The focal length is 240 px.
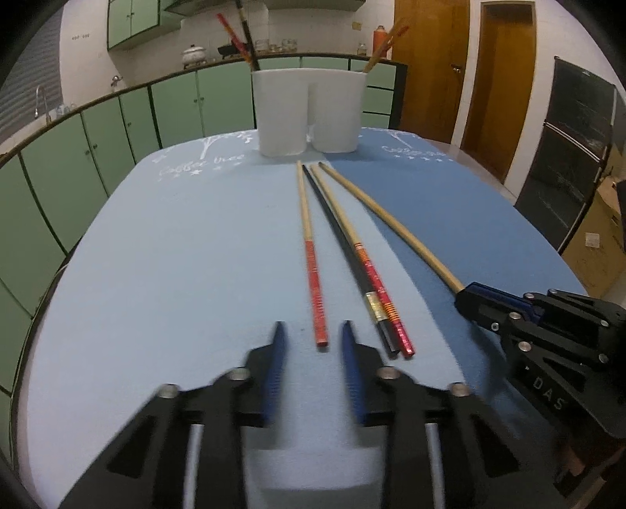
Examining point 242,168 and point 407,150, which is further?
point 407,150

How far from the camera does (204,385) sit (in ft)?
0.338

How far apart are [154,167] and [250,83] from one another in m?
1.679

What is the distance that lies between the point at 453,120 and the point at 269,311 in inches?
118.38

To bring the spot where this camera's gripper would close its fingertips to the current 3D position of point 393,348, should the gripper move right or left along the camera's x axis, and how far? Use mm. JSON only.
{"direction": "right", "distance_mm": 42}

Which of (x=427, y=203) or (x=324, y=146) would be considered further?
(x=324, y=146)

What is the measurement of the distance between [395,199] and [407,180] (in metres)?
0.057

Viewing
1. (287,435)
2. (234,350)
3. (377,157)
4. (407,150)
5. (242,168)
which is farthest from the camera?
(407,150)

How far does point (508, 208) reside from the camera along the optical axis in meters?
0.244

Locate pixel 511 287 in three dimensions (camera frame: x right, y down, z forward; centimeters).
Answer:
(16.6, 1.8, 15.0)

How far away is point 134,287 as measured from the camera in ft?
0.467

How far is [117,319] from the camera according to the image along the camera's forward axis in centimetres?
12.3

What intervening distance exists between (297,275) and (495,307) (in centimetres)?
12.7

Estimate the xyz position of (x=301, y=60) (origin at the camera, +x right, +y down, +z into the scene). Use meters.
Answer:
(-0.085, -1.518, 1.283)

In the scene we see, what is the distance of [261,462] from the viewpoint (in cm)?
7.9

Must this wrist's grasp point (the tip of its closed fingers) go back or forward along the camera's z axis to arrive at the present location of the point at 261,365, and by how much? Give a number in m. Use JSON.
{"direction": "back", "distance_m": 0.041}

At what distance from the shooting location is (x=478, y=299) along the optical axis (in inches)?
4.77

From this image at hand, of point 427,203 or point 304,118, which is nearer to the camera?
point 427,203

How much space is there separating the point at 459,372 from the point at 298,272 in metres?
0.119

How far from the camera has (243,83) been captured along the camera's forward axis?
139.4 cm

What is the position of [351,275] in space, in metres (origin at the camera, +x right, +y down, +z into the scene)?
(0.025, 0.006, 0.156)

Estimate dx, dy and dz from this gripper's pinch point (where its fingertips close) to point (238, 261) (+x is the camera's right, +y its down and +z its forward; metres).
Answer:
(-0.052, -0.038, 0.033)

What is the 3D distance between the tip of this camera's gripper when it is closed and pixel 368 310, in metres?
0.035

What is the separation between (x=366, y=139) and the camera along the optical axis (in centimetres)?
35.9

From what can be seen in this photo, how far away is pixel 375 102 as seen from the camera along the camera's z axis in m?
1.535

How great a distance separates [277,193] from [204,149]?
211mm

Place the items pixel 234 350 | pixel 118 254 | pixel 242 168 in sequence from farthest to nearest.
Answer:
pixel 242 168 > pixel 118 254 > pixel 234 350
